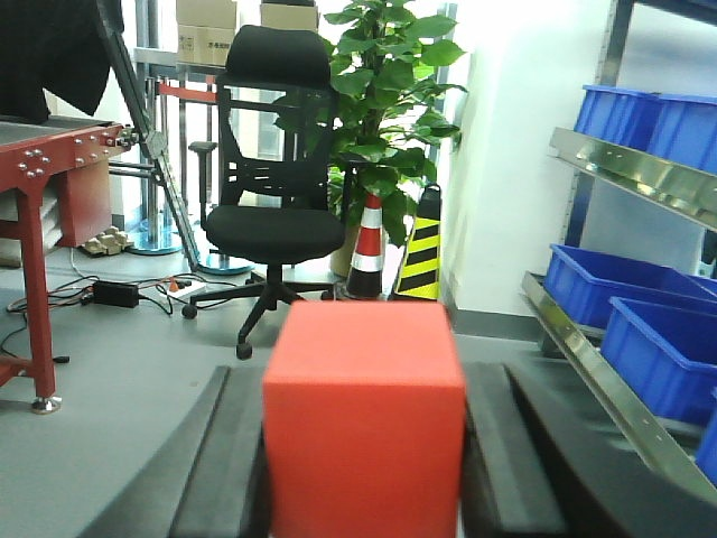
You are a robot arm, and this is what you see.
Prompt: I need to know which of the magnetic block near (x=363, y=421) and the spot at (x=94, y=408) is farther from the camera.
Response: The spot at (x=94, y=408)

Prompt: Give the depth of the spot at (x=697, y=164) relative to the camera.
Response: Roughly 1.24 m

Prompt: Camera distance of the spot at (x=639, y=175)?
Response: Roughly 1.36 m

Prompt: Say the depth of the spot at (x=542, y=130).
Response: Roughly 2.09 m

Prompt: Is the distance from the camera to the spot at (x=156, y=274) smaller than the distance from the camera to the spot at (x=710, y=57)?
Response: No

Prompt: Depth to the spot at (x=199, y=262), please.
Response: Roughly 2.78 m

